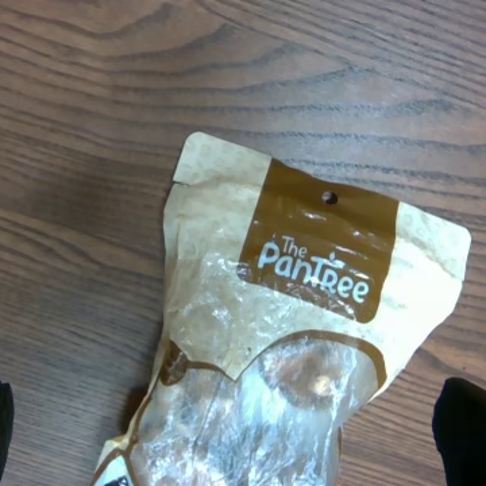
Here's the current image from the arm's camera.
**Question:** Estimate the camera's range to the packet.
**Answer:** Around 20.6 centimetres.

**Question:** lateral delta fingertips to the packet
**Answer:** 4.8 centimetres to the right.

